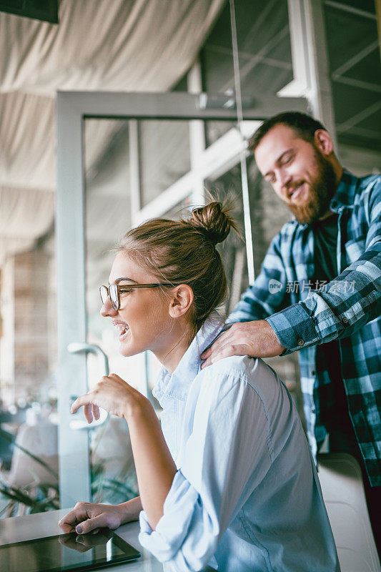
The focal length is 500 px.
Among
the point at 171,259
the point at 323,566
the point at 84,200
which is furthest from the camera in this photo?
the point at 84,200

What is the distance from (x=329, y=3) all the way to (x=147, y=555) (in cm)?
225

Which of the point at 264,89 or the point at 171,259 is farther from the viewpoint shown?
the point at 264,89

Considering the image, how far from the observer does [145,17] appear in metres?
2.08

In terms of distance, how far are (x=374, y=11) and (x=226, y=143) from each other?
2.83 ft

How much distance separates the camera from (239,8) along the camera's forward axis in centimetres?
223

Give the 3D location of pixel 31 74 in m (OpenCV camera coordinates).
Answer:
(-0.63, -0.83, 1.94)

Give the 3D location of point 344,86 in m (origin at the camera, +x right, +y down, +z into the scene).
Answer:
(0.66, -0.86, 2.13)

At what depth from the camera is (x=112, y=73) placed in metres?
2.11

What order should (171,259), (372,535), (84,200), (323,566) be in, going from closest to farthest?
(323,566), (171,259), (372,535), (84,200)

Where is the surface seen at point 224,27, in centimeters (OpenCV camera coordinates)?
(15, -117, 224)

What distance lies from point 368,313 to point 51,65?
1.54 m

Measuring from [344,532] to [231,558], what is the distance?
0.71 metres

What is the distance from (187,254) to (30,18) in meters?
1.24

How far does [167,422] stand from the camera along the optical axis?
3.87 ft

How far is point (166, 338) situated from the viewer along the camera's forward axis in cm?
117

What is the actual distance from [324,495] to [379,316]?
1.94ft

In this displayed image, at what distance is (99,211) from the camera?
6.31 feet

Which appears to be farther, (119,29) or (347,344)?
(119,29)

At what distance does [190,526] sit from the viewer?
0.82 m

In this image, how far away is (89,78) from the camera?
2.07 m

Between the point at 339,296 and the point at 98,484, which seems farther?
the point at 98,484

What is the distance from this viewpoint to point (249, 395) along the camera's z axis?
0.90m
